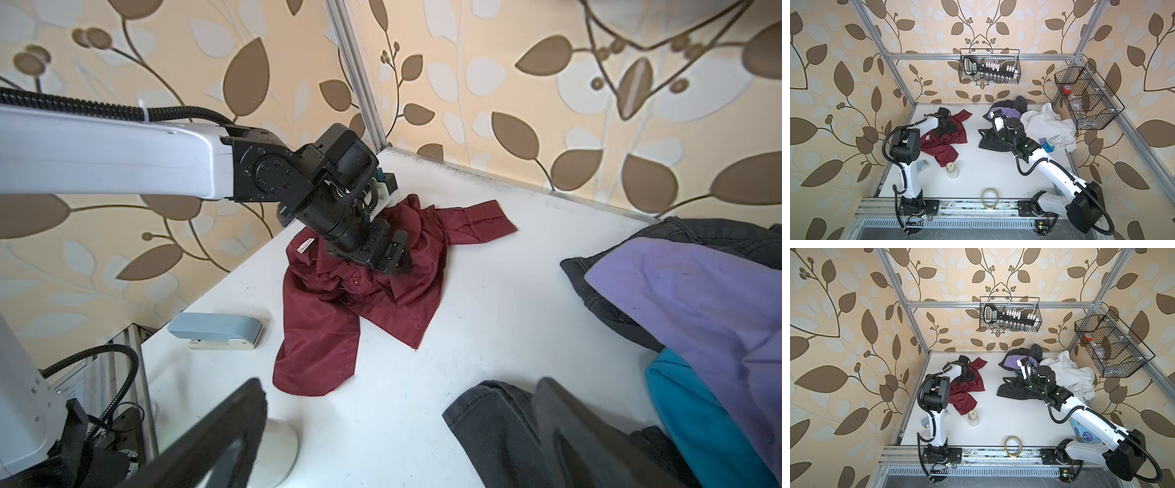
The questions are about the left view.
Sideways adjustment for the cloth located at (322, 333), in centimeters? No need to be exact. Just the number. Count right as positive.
-11
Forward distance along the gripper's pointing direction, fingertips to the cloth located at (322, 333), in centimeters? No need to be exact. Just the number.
25
